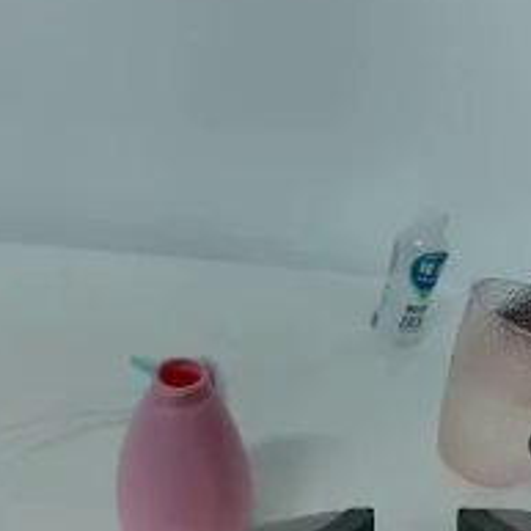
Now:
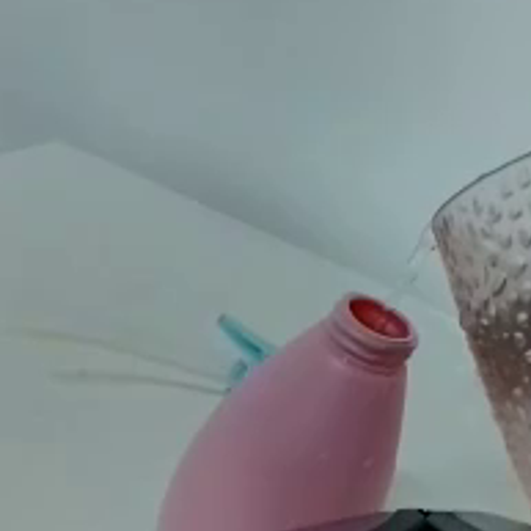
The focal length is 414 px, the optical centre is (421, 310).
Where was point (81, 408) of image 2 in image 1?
[54, 466]
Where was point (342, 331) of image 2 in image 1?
[158, 389]
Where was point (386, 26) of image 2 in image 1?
[203, 38]
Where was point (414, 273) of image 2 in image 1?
[303, 248]
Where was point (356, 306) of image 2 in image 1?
[164, 372]
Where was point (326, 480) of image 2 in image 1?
[182, 473]
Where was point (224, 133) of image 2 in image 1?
[94, 182]
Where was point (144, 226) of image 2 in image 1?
[54, 297]
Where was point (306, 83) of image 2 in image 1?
[149, 115]
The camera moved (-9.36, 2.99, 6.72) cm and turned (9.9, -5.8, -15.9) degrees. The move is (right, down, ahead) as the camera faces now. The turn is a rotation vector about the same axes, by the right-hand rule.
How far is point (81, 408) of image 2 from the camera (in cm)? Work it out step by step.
Same point in image 1: (54, 466)
Lens distortion: too large to triangulate
Estimated depth ≈ 18.6 cm
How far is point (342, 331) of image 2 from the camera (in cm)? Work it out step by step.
Same point in image 1: (158, 389)
Lens distortion: too large to triangulate
Estimated depth ≈ 11.2 cm
